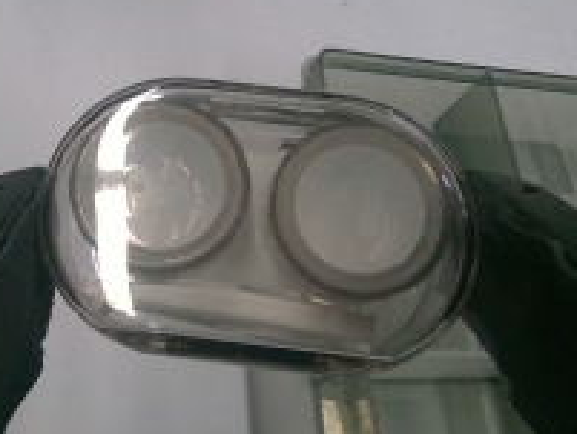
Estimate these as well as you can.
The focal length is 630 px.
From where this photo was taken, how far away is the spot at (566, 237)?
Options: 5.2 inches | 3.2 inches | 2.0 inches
3.2 inches
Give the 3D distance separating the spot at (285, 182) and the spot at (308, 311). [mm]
17 millimetres
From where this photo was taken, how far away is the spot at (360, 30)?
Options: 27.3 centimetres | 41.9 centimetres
27.3 centimetres
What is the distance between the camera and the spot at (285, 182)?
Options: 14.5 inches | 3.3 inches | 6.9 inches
3.3 inches
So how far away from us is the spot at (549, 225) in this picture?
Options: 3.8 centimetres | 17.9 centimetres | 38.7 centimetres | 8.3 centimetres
8.3 centimetres
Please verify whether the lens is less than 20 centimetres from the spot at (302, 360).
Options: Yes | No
Yes
